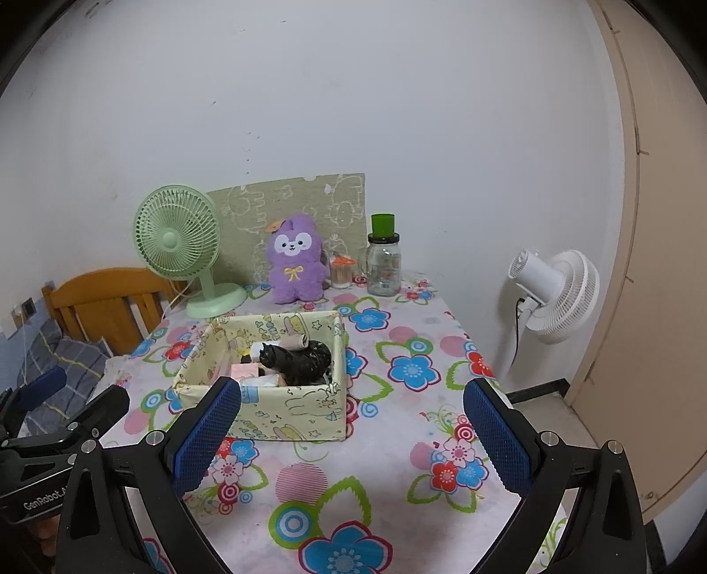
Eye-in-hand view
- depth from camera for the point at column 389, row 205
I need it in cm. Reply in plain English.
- I'd say 68 centimeters.
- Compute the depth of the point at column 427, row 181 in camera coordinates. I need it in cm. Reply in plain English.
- Close to 66 centimeters.
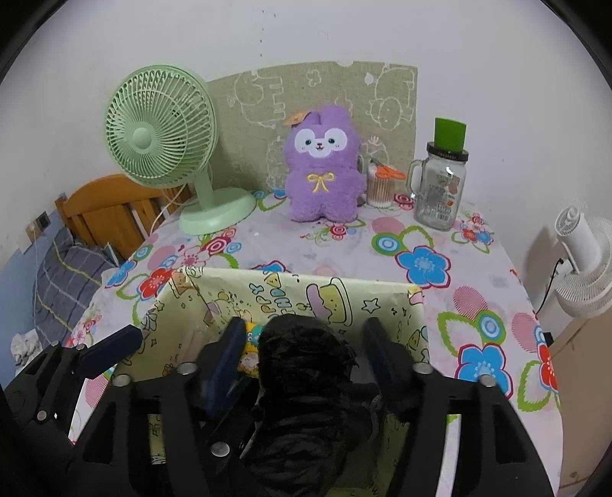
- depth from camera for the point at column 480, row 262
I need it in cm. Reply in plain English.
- I'd say 29 centimeters.
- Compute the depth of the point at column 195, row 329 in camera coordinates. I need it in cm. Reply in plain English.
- Close to 20 centimeters.
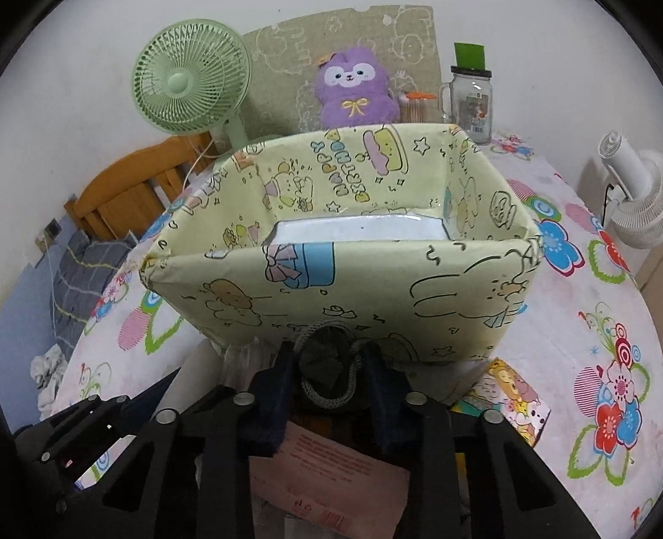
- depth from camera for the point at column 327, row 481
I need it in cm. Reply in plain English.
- I'd say 8 centimeters.
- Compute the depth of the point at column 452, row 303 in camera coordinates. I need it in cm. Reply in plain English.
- Close to 10 centimeters.
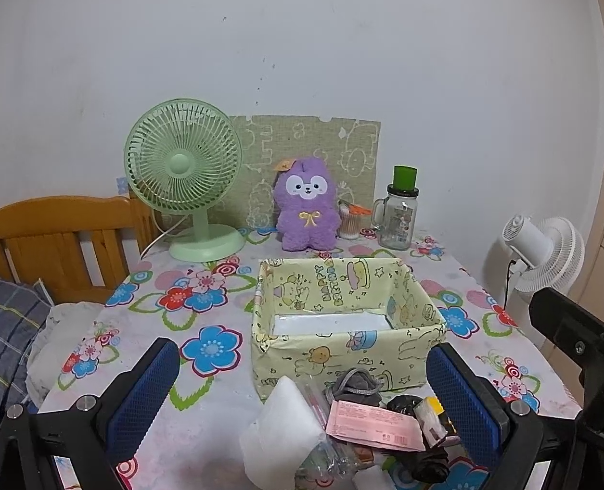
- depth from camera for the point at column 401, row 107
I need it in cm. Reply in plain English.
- I'd say 66 centimeters.
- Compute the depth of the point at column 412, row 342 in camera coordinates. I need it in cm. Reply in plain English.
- Close to 27 centimeters.
